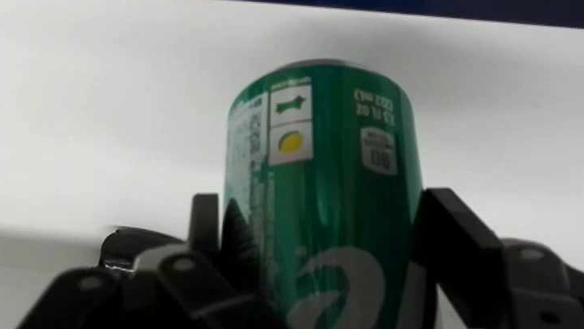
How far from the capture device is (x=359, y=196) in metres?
0.146

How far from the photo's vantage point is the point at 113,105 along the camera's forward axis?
0.876 feet

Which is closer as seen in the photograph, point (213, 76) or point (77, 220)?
point (213, 76)

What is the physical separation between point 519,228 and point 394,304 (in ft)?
0.775

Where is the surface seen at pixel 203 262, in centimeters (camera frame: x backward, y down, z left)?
(-12.1, 2.0, 1.8)

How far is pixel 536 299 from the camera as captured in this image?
10.6 cm

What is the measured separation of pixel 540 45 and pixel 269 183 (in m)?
0.131

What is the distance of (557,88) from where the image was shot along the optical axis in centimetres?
24.6

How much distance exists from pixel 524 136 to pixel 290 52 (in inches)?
4.52

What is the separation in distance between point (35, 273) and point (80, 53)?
28.8 cm

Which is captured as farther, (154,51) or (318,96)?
(154,51)

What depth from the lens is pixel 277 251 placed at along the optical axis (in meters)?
0.141

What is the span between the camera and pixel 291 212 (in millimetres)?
144

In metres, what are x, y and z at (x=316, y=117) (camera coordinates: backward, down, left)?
(-0.154, -0.012, -0.006)

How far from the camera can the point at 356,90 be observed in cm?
16.0

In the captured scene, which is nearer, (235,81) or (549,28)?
(549,28)

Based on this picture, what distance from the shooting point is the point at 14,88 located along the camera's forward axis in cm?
25.8

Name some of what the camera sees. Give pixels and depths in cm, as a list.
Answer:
- green soda can (334, 141): 15.1 cm
